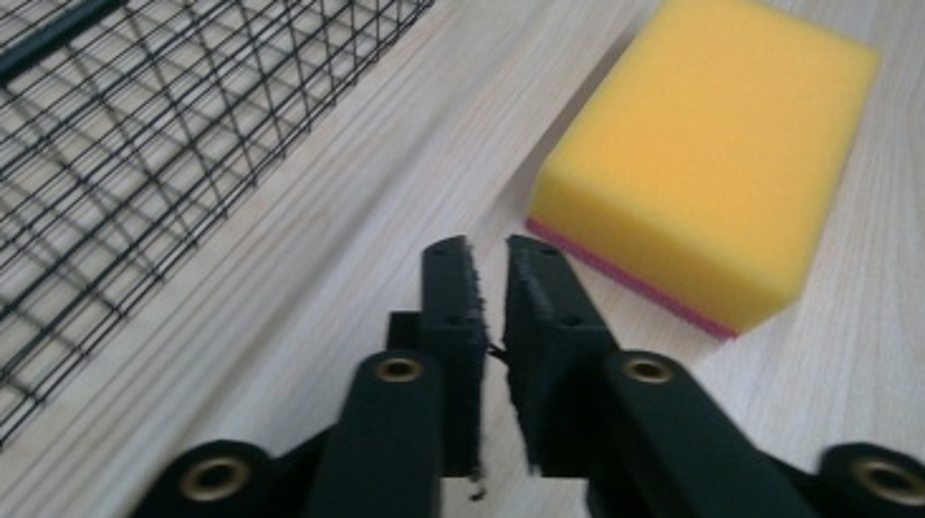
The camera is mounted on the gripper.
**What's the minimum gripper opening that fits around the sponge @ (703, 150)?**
Maybe 6.8 cm.

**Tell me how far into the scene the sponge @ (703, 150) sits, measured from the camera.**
It's about 15.0 cm away.

